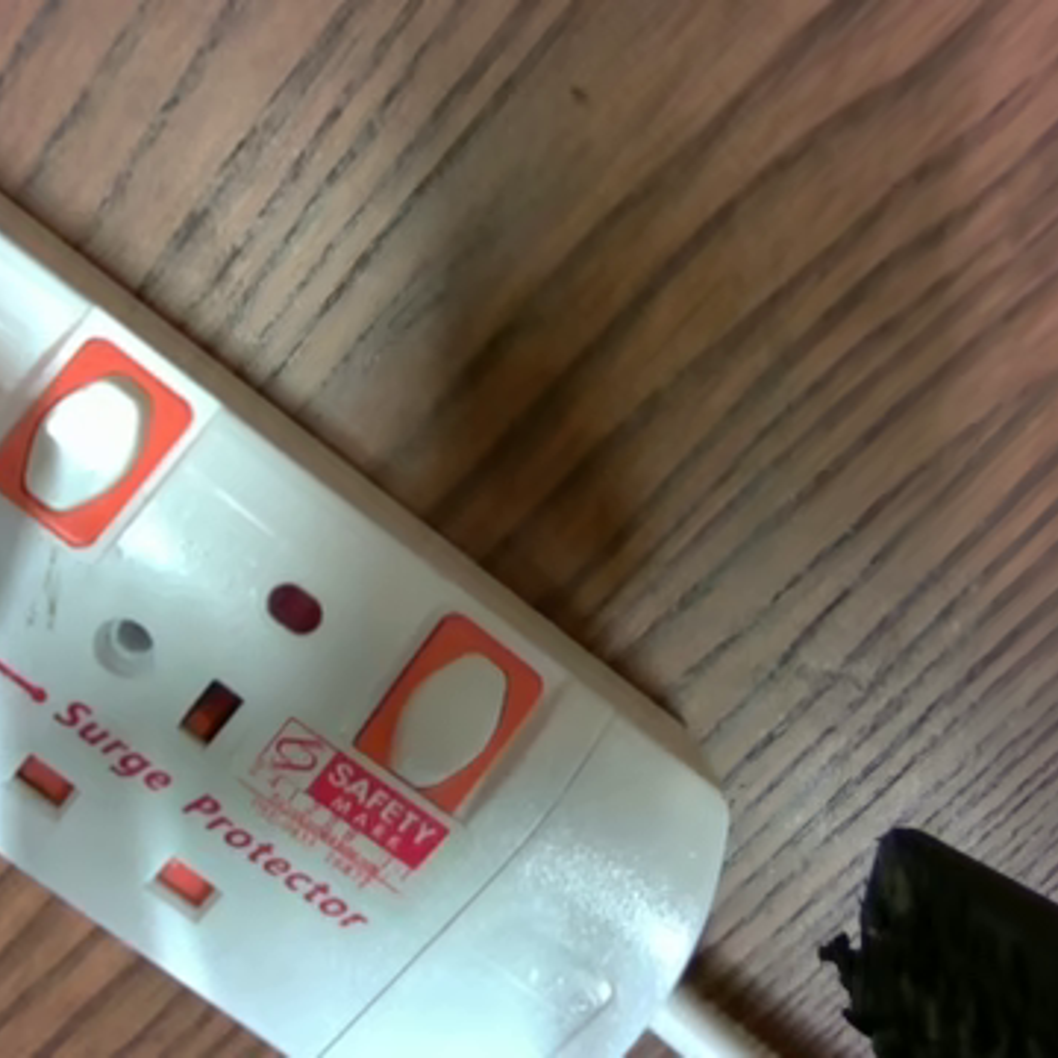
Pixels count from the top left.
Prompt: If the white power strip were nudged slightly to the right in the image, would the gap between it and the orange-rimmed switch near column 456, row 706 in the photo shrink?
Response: yes

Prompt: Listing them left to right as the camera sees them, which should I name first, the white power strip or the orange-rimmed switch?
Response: the white power strip

